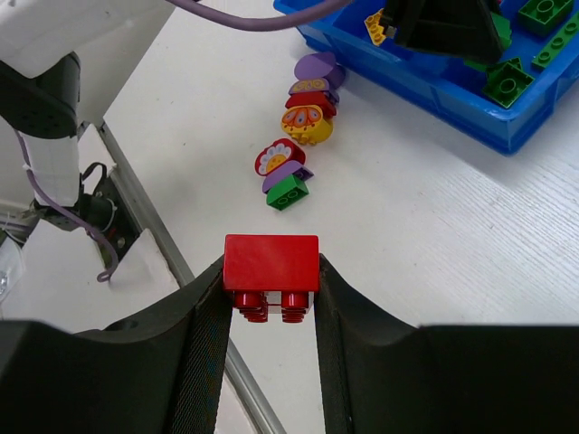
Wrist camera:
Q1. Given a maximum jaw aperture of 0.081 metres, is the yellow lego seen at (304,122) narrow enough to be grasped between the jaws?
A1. Yes.

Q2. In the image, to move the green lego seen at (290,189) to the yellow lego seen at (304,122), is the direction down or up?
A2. up

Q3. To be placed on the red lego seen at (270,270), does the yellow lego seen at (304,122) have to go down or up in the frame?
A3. down

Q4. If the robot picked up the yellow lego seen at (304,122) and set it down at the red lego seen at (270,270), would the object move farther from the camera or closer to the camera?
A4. closer

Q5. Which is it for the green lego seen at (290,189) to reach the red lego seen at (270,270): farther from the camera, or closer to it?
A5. closer

